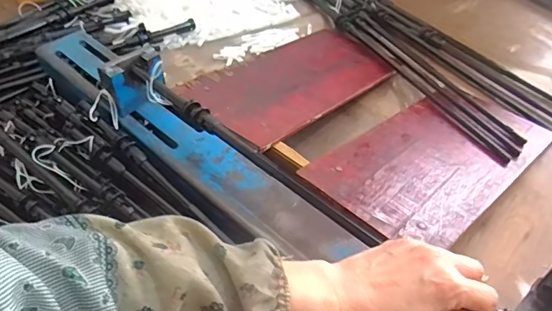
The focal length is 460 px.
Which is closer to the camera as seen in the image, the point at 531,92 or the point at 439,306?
the point at 439,306

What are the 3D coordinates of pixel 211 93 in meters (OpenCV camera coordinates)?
(-0.087, -0.082, 0.611)

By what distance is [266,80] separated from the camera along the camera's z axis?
0.66 metres

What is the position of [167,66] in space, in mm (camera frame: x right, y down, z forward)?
(-190, -157, 796)

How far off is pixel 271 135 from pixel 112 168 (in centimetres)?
19.1

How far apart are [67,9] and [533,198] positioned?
83.2 centimetres

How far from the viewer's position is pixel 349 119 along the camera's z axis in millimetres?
703

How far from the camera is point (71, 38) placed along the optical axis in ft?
2.27

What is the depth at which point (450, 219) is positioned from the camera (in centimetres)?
48.2

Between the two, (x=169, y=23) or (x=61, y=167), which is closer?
(x=61, y=167)

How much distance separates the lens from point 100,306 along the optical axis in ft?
0.74

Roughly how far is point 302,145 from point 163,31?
36.1 centimetres

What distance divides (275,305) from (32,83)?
23.63 inches

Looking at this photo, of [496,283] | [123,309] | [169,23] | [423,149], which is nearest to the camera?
[123,309]

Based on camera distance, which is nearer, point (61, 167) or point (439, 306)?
point (439, 306)

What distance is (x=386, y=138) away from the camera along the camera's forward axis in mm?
589

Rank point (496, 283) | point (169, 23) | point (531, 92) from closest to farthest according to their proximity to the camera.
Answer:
point (496, 283) → point (531, 92) → point (169, 23)

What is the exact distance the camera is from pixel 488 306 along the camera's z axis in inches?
12.28

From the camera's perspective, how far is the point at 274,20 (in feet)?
2.90

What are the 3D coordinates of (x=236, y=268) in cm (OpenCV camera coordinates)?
(-2.3, 6.6, 26.6)

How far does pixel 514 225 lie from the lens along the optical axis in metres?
0.56

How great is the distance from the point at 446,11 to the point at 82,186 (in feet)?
2.47

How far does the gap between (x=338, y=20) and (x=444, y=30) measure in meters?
0.20
